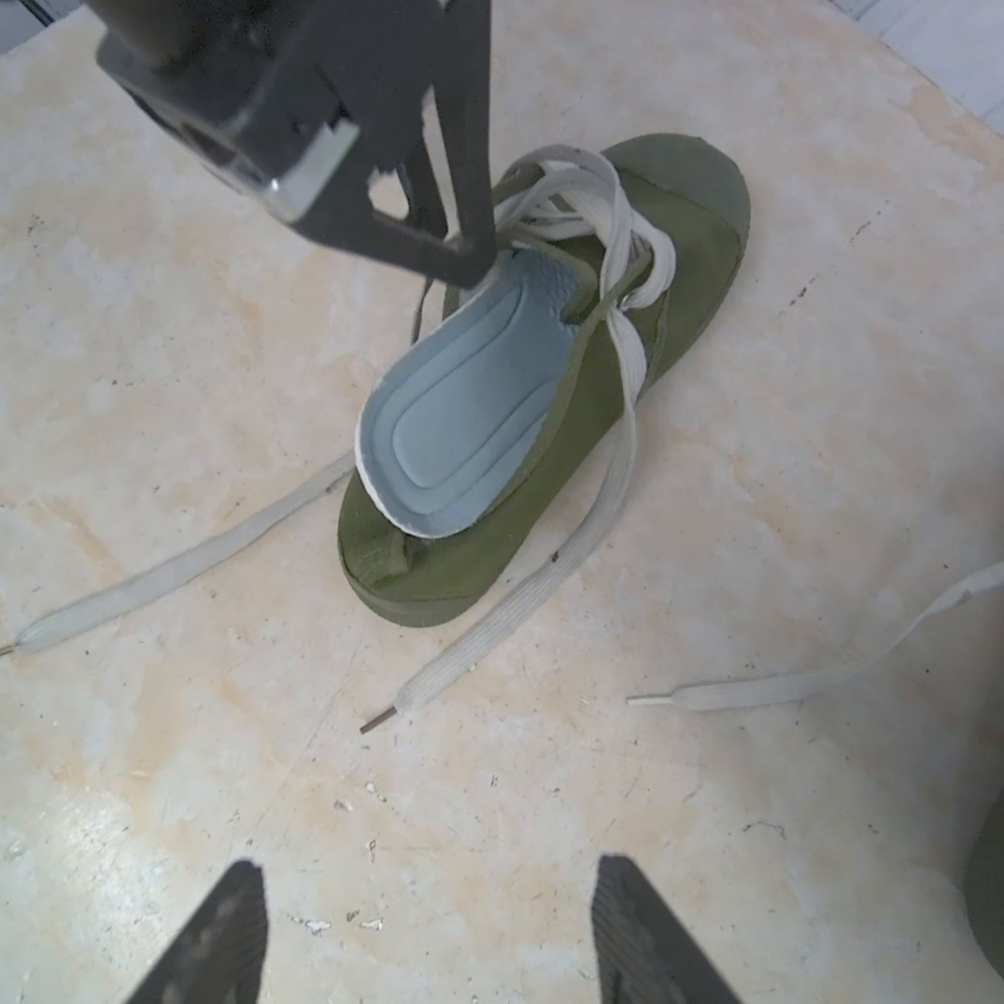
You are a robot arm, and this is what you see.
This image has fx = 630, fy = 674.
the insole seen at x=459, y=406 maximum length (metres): 0.114
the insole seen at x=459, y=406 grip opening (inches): 2.1
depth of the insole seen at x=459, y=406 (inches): 8.9
